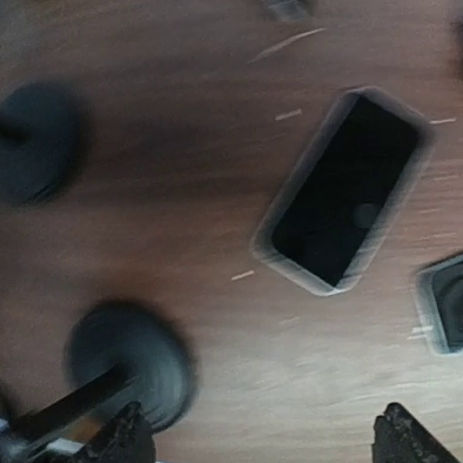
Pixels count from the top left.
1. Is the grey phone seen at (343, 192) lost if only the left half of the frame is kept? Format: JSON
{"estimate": "yes"}
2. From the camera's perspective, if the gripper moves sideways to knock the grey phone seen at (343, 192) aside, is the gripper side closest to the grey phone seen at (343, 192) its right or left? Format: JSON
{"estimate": "right"}
